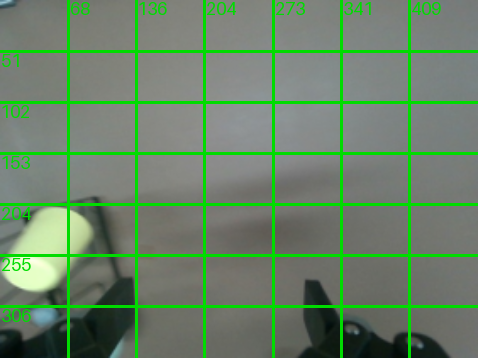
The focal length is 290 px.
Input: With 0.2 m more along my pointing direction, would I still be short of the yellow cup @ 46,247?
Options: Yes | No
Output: No
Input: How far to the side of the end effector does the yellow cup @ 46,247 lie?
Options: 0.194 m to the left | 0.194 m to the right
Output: 0.194 m to the left
